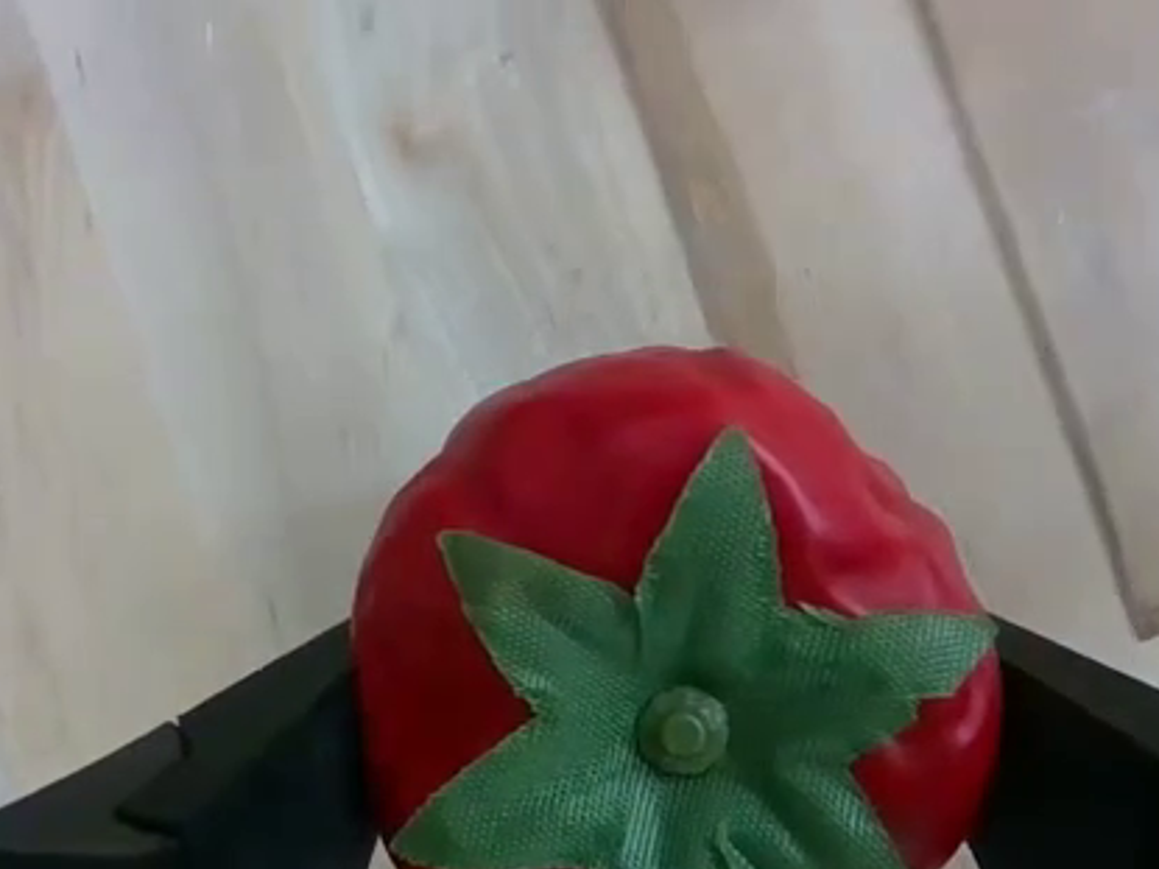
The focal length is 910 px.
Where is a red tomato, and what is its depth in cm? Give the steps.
Pixel: (677, 672)
Opposite edges: (358, 676), (998, 676)
Apparent span = 998 - 358 = 640 px
Physical span ≈ 5.6 cm
Distance from the camera = focal length * physical span / apparent span = 910 * 5.6 / 640 = 8.0 cm
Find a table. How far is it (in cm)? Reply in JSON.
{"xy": [127, 336], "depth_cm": 14.6}
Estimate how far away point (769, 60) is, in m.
0.14
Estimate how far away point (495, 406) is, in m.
0.08
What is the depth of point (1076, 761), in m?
0.08
